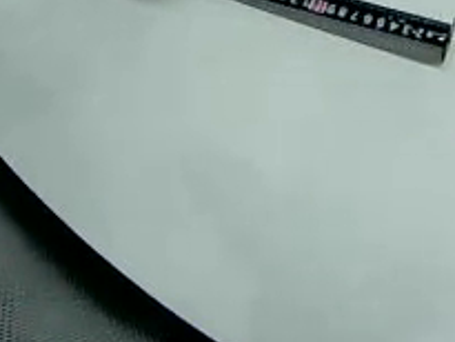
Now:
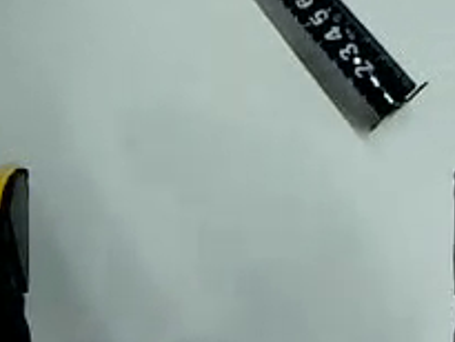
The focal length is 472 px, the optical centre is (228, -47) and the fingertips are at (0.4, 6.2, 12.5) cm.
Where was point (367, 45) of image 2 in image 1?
[413, 21]
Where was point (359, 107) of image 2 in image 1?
[429, 52]
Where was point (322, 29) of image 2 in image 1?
[387, 27]
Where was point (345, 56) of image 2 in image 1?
[406, 33]
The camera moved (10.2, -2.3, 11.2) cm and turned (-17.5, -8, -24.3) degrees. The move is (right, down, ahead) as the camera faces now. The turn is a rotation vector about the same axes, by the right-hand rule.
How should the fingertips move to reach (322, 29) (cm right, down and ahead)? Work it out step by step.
Same point in image 1: (387, 27)
Lens distortion: small
Without the rotation = (387, 27) rotated by (17.5, 8, 24.3) degrees = (442, -39)
Shift in x = 442 - 322 = 120 px
Pixels from centre = 442 - 228 = 214 px
Depth = (focal length · move right - pixels from centre · move ahead) / shift = (472 · 10.2 - 214 · 11.2) / 120 = (4814.4 - 2396.8) / 120 = 2417.6 / 120 = 20.1 cm
Right of the camera = (x - centre x) · depth / focal length = (322 - 228) · 20.1 / 472 = 4.0 cm
Down from the camera = (y - centre y) · depth / focal length = (29 - (-47)) · 20.1 / 472 = 3.2 cm
Offset = (right, down, depth) - fingertips = (4.0, 3.2, 20.1) - (0.4, 6.2, 12.5) = (3.6, -3.0, 7.6) cm
Between the fingers? no
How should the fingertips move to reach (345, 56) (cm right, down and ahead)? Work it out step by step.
Same point in image 1: (406, 33)
Lens distortion: too large to triangulate
Depth ≈ 18.3 cm
Right of the camera ≈ 4.7 cm
Down from the camera ≈ 4.1 cm
Offset = (right, down, depth) - fingertips = (4.7, 4.1, 18.3) - (0.4, 6.2, 12.5) = (4.3, -2.1, 5.8) cm
Between the fingers? no
